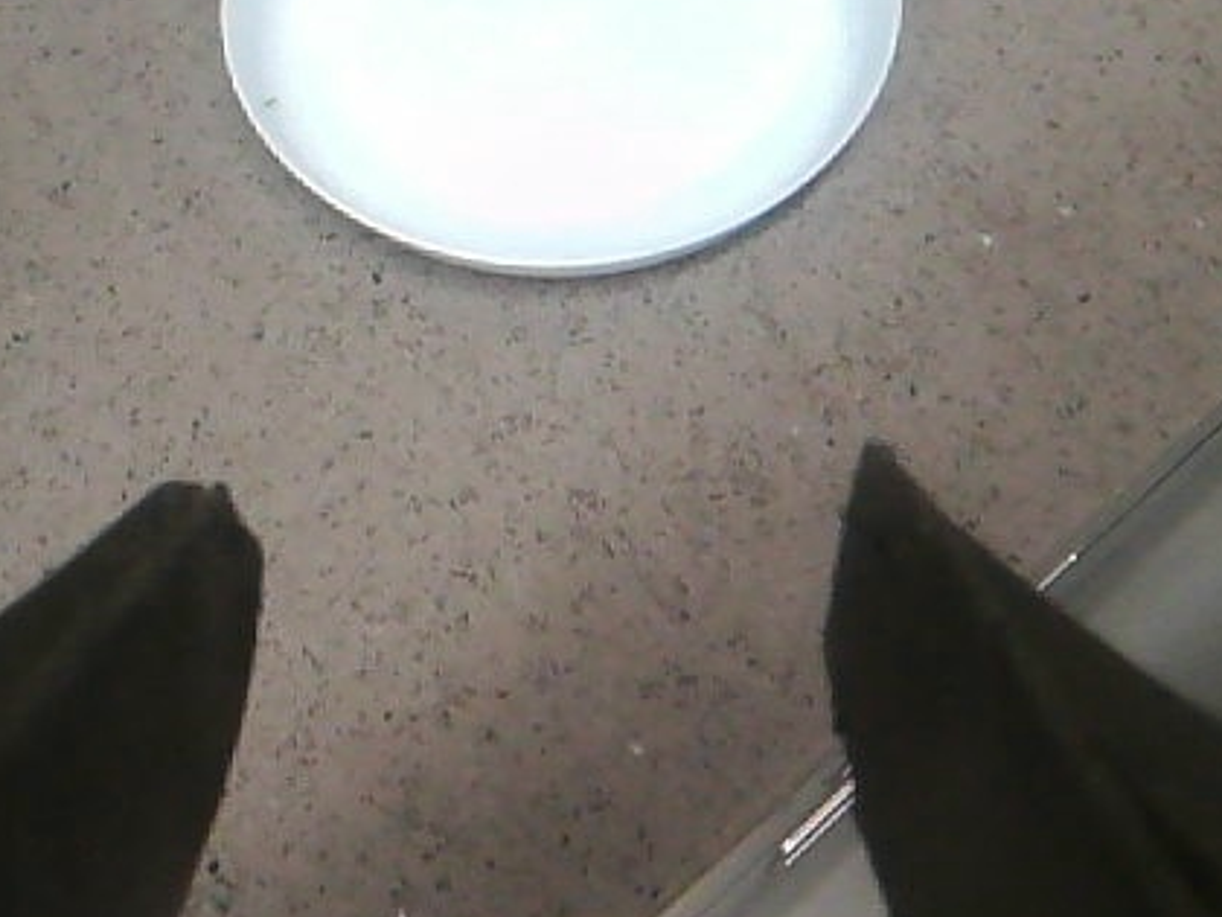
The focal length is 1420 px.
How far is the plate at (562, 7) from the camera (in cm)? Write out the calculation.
True size ≈ 18.3 cm
Opposite edges: (222, 14), (900, 14)
Size in the image = 900 - 222 = 678 px
Depth = focal length * true size / size in the image = 1420 * 18.3 / 678 = 38.3 cm
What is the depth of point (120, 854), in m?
0.093
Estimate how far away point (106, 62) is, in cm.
40.6
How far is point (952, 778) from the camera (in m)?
0.095
